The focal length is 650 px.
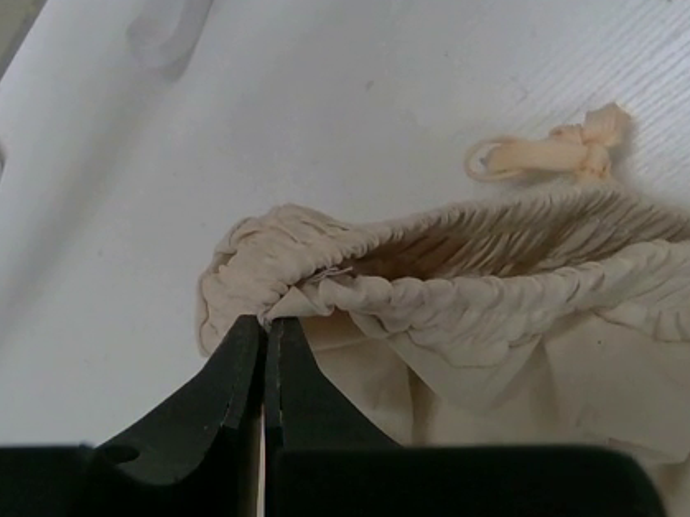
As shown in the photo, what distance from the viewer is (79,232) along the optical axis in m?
0.426

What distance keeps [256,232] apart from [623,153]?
0.518ft

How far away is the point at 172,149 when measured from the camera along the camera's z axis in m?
0.380

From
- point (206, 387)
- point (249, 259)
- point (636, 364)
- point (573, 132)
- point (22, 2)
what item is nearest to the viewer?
point (206, 387)

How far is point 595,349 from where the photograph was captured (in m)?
0.232

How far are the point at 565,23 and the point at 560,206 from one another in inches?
3.62

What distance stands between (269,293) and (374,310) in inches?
1.21

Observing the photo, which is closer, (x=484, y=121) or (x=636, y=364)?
(x=636, y=364)

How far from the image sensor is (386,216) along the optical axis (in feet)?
1.041

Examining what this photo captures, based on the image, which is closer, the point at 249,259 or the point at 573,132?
the point at 249,259

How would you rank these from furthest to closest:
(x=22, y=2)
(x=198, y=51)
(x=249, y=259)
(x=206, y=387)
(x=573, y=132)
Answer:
(x=22, y=2) → (x=198, y=51) → (x=573, y=132) → (x=249, y=259) → (x=206, y=387)

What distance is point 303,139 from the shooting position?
0.335 m

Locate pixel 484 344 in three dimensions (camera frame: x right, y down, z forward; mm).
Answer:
(45, 28, 217)

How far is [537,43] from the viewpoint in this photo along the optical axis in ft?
0.908

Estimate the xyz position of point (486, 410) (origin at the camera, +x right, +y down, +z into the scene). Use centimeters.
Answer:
(5.0, 5.4, 23.8)

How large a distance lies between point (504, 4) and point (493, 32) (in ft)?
0.040

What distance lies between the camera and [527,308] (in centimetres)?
21.5

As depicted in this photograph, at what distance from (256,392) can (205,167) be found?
0.930 feet

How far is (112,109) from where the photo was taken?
0.401 m

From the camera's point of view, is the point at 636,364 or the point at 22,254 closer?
the point at 636,364

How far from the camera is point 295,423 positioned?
8.5 cm

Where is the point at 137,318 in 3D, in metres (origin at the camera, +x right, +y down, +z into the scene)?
(-0.132, 0.038, 0.406)

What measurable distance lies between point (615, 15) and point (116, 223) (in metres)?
0.302
